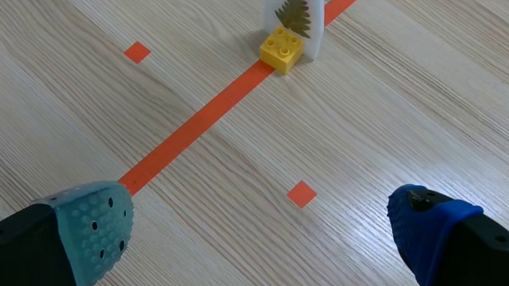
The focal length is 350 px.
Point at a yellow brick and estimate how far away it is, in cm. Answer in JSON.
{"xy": [282, 48], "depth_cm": 33.5}
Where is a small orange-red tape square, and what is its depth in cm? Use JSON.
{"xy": [300, 194], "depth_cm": 31.4}
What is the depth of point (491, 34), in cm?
39.5
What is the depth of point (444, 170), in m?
0.335
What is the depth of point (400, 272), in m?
0.300
